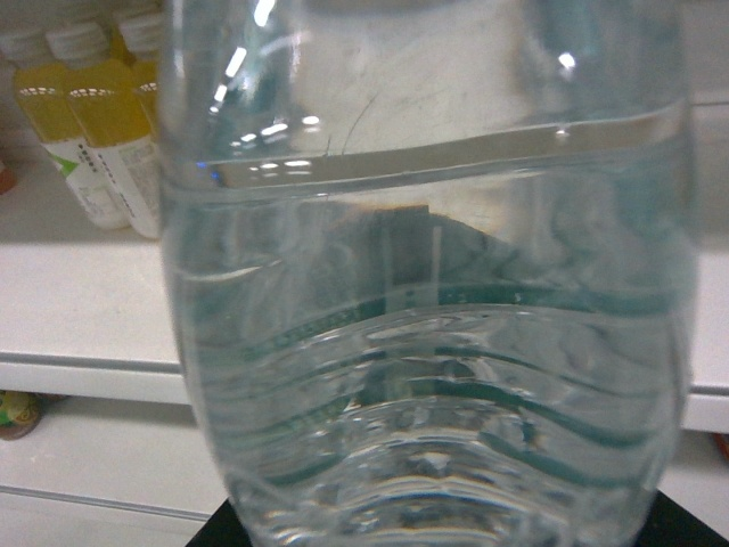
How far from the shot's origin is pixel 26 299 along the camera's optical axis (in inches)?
16.46

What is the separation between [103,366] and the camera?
1.142 ft

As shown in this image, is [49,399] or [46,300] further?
[49,399]

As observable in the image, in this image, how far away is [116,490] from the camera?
581 mm

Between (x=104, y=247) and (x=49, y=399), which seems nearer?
(x=104, y=247)

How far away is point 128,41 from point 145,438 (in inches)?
20.08

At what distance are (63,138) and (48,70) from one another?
5.6 cm

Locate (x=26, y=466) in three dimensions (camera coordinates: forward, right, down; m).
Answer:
(0.622, -0.474, 0.252)

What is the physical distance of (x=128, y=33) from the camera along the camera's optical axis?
35.4 cm

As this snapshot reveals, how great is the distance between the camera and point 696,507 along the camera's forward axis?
0.48 meters

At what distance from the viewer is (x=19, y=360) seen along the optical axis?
0.37 metres

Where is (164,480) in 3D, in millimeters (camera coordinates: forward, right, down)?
(584, -268, 254)

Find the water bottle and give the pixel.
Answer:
(428, 295)

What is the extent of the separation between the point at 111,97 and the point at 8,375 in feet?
0.79

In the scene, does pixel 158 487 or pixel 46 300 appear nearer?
pixel 46 300

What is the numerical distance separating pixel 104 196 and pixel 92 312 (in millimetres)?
128

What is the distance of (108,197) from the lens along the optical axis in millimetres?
449

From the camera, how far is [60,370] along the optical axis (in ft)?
1.15
